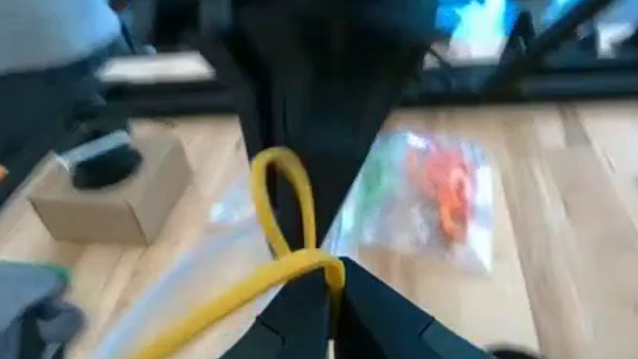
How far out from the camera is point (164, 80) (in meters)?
0.68

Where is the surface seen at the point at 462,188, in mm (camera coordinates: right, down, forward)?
(124, 8, 449)

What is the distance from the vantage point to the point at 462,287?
0.37 metres

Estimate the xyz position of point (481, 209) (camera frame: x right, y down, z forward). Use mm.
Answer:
(135, 26, 431)

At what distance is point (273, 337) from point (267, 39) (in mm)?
94

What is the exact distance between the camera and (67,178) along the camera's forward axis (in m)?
0.45

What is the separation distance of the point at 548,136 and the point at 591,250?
154 mm

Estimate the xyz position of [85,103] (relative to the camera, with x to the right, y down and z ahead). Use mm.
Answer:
(-308, -100, 647)

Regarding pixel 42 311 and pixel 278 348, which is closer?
pixel 278 348

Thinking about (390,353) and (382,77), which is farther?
(382,77)

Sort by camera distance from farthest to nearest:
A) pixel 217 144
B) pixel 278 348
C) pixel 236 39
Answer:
pixel 217 144, pixel 236 39, pixel 278 348

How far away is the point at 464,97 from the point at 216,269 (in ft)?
1.06

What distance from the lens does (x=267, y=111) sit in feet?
0.50

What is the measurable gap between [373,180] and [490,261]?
0.13 metres

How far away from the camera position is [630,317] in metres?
0.34

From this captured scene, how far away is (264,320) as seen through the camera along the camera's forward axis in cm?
7.3

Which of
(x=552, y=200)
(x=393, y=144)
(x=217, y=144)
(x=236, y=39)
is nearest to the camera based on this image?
(x=236, y=39)

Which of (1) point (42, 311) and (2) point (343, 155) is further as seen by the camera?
(1) point (42, 311)

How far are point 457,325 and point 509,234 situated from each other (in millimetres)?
99

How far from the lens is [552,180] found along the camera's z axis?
0.45 m

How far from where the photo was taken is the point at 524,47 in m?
0.52

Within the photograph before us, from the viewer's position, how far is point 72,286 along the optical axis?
41.1 cm

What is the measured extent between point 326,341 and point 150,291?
0.36 meters
